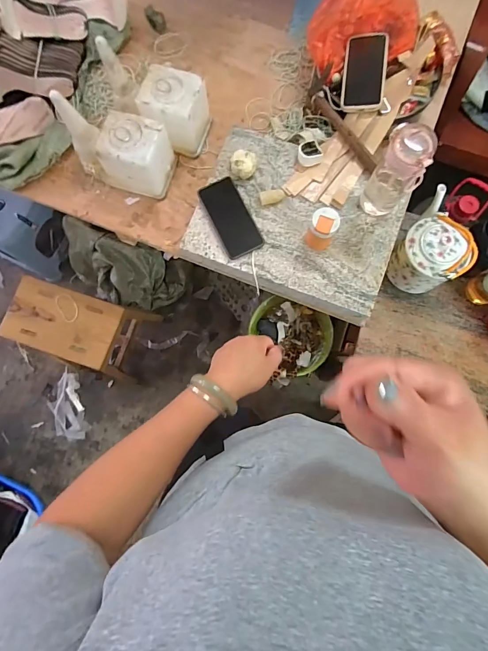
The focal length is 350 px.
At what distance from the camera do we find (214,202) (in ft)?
2.818

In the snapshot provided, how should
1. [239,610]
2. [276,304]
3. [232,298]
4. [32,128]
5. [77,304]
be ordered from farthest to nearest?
[232,298]
[276,304]
[77,304]
[32,128]
[239,610]

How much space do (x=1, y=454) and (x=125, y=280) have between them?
0.828 metres

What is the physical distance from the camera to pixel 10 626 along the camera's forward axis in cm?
21.6

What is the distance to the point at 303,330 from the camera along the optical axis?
123.4 centimetres

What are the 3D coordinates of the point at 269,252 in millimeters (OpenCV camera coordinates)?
(51, -146, 693)

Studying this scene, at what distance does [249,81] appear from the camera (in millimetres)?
820

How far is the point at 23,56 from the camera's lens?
74.2 centimetres

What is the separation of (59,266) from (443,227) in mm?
1392

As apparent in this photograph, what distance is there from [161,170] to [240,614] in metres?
0.748

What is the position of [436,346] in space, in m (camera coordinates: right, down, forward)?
(0.521, 0.056, 0.942)

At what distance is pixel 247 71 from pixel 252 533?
0.948m

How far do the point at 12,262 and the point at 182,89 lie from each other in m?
1.181

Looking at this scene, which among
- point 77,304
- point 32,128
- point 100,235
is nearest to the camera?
point 32,128

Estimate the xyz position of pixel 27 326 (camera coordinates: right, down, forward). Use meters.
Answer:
(-0.625, 0.002, 1.004)

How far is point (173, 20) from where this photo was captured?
0.862 metres

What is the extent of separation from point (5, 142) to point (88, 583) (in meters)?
0.864

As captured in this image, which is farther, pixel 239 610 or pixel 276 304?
pixel 276 304

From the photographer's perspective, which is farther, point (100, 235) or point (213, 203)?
point (100, 235)

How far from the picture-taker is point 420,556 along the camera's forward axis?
0.201 m

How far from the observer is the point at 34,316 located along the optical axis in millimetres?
1011

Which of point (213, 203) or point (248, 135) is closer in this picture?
point (248, 135)

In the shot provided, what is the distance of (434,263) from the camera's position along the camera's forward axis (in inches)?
31.70
